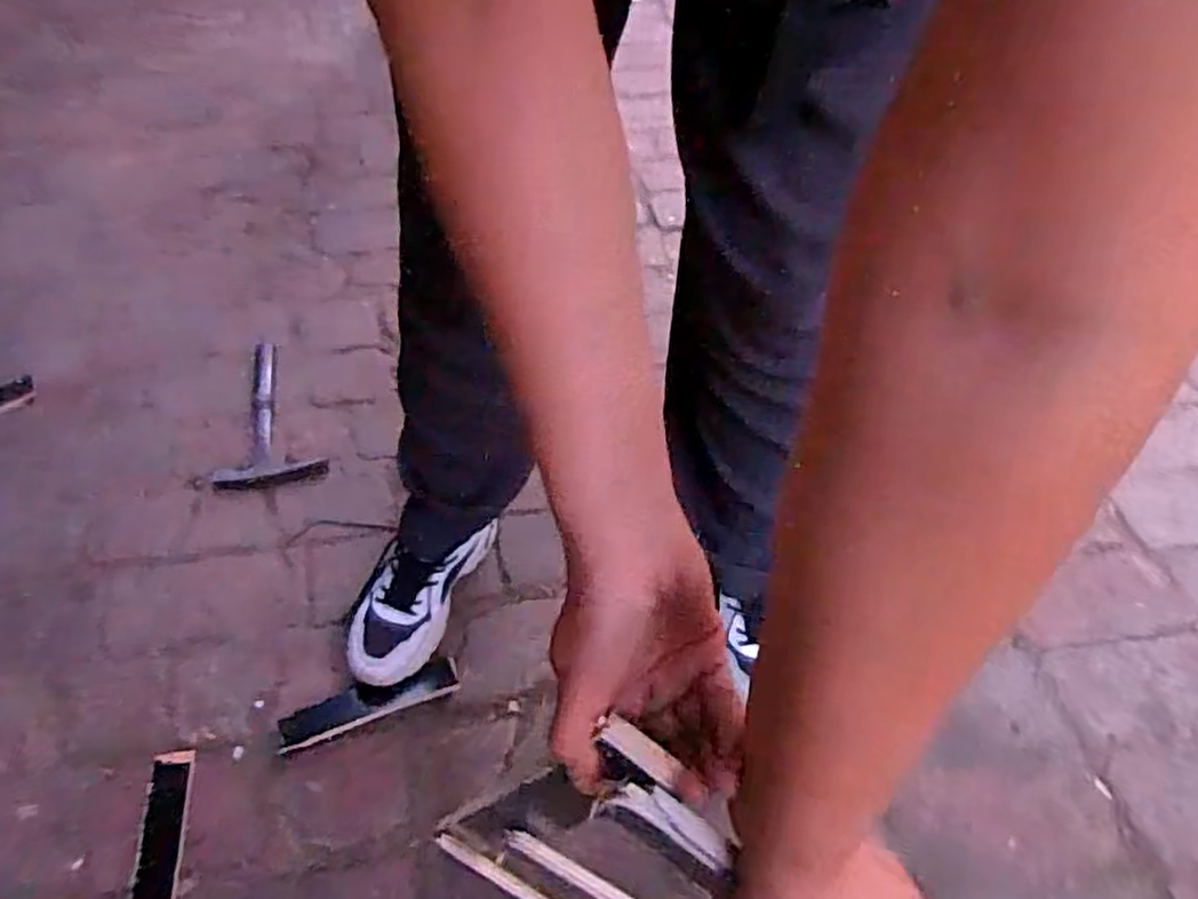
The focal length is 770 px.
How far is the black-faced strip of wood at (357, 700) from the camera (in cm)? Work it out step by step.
Endpoints: (278, 736), (456, 668)
True size ≈ 21.7 cm
Apparent size = √((456 - 278)² + (736 - 668)²) = 191 px
Depth = focal length × true size / apparent size = 770 × 21.7 / 191 = 87.5 cm
